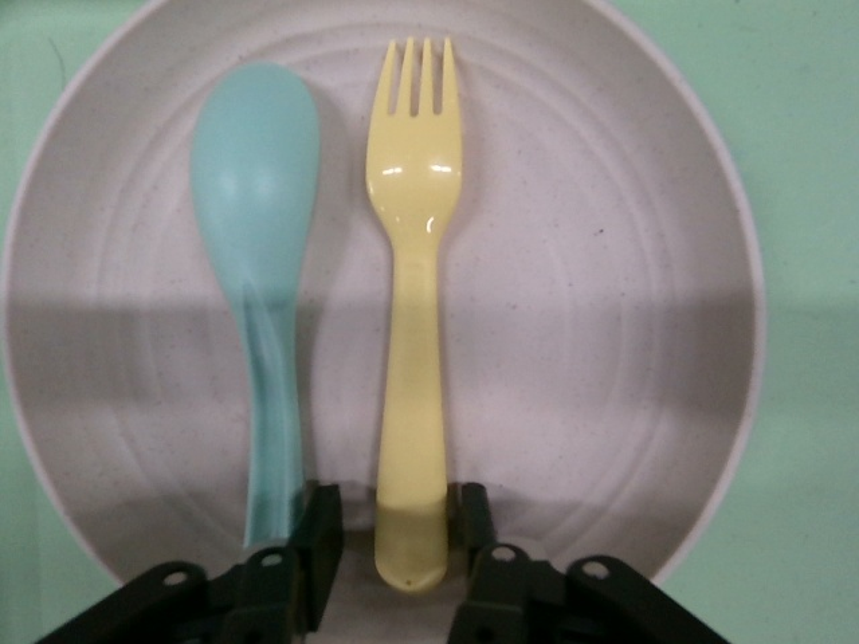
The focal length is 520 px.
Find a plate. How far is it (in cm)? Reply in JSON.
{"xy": [604, 282], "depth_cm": 14.9}
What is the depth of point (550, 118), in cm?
14.3
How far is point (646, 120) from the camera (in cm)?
13.1
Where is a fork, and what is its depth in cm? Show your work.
Position in the image: (416, 140)
Edges: (414, 42), (414, 592)
Span in pixels = 592 - 42 = 550 px
Physical span ≈ 15.2 cm
Distance = focal length × physical span / span in pixels = 520 × 15.2 / 550 = 14.4 cm
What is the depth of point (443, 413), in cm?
15.0
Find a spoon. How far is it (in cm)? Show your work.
Position in the image: (255, 148)
Edges: (255, 63), (255, 542)
Span in pixels = 542 - 63 = 479 px
Physical span ≈ 13.0 cm
Distance = focal length × physical span / span in pixels = 520 × 13.0 / 479 = 14.1 cm
